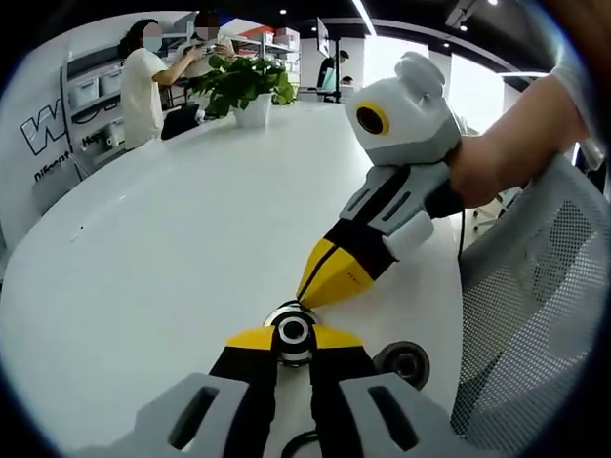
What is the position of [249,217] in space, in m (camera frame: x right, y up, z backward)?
(-0.069, 0.015, -0.246)

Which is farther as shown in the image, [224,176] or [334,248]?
[224,176]

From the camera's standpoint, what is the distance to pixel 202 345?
124mm

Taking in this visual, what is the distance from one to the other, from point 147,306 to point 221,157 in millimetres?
371

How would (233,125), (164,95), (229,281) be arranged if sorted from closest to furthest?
(229,281) → (233,125) → (164,95)

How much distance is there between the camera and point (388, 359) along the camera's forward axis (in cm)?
10.2

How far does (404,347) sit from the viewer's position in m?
0.108

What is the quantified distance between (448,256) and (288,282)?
183 millimetres

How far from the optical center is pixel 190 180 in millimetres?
341

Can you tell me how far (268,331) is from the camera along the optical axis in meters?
0.101

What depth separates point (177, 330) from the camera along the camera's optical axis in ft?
0.425

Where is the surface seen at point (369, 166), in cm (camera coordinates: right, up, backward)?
(12.5, 12.3, -37.9)

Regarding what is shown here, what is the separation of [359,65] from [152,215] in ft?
17.087

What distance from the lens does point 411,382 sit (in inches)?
3.49

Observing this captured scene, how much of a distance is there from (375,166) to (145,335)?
0.257 meters

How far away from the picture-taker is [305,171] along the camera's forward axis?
351 millimetres

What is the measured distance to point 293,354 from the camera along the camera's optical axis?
10.8cm

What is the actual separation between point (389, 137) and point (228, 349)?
16.0 centimetres

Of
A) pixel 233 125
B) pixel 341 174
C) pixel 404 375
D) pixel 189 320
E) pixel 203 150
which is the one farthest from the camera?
pixel 233 125

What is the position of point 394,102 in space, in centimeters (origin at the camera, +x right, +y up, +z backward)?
(5.6, 8.1, -10.4)

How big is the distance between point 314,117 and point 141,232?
838mm

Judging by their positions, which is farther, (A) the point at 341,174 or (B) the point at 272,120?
(B) the point at 272,120
